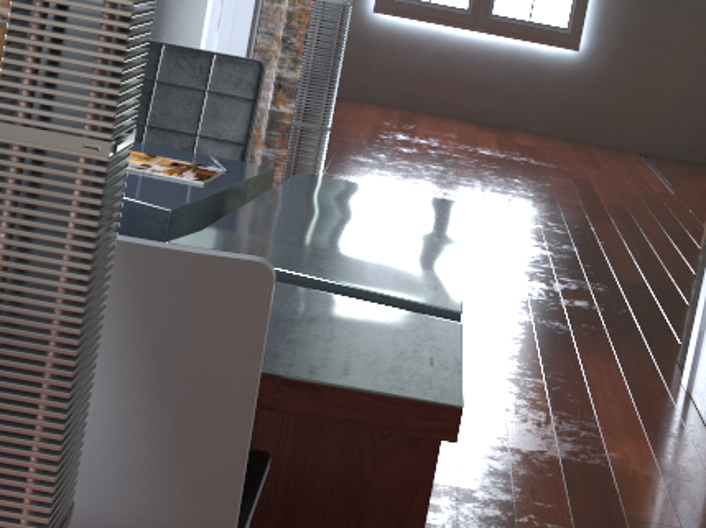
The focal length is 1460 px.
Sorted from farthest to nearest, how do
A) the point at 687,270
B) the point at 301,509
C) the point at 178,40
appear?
1. the point at 687,270
2. the point at 178,40
3. the point at 301,509

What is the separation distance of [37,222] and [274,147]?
318 centimetres

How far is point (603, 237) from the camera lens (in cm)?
734

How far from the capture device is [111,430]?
74.9 inches

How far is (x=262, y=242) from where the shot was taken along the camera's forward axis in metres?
3.03

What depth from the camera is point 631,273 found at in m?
6.59

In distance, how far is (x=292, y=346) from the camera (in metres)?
2.37

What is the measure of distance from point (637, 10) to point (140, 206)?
8.23 meters

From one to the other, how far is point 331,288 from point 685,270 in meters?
4.37

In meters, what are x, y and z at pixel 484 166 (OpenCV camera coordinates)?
(0.81, -0.60, 8.94)

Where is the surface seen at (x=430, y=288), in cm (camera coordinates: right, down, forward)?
(15, 5, 289)

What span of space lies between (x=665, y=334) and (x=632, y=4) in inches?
226

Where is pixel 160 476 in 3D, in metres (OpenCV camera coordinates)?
(-0.24, 0.27, 1.93)

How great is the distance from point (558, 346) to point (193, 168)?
6.45 ft

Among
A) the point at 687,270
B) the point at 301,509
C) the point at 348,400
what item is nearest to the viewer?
the point at 348,400

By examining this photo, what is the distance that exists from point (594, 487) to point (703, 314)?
3.81 feet

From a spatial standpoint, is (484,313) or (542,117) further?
(542,117)

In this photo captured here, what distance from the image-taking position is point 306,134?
4.51m

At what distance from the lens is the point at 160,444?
1.91m

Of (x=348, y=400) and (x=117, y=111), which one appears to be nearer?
(x=117, y=111)

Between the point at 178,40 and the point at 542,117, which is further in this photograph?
the point at 542,117

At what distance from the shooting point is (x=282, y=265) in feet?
9.41

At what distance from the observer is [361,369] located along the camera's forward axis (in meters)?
2.31
